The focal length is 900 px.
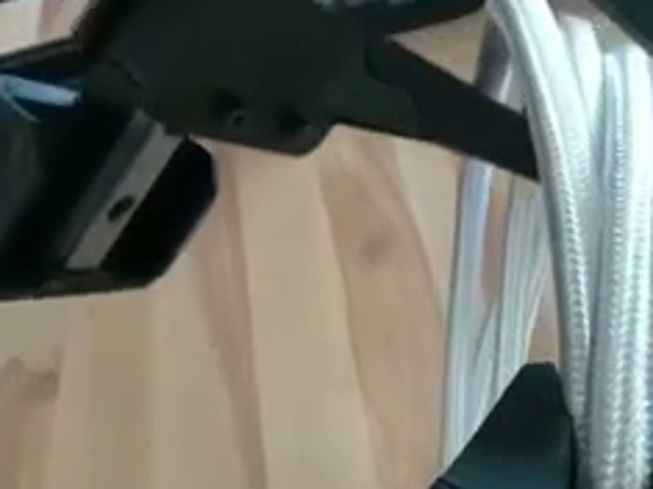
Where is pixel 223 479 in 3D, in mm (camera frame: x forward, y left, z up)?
(379, 39, -95)

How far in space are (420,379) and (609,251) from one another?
11.82 inches

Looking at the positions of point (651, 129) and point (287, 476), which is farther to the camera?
point (287, 476)

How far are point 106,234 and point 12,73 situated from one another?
0.458m

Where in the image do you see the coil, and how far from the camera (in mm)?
(604,365), 82 mm

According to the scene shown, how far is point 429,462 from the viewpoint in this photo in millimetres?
355

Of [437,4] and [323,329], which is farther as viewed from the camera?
[437,4]

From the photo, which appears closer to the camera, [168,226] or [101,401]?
[168,226]

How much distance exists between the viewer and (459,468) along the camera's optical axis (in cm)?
7.6

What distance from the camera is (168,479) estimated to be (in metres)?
0.388

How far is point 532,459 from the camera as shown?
0.247ft

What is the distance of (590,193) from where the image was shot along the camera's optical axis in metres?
0.092

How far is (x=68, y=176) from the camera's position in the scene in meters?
0.183

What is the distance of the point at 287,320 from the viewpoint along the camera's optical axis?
0.431m

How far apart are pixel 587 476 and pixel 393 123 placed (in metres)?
0.086

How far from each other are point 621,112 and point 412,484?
27.7 cm

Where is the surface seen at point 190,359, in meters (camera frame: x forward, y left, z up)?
(0.431, 0.059, -0.052)

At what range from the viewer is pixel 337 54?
0.495ft
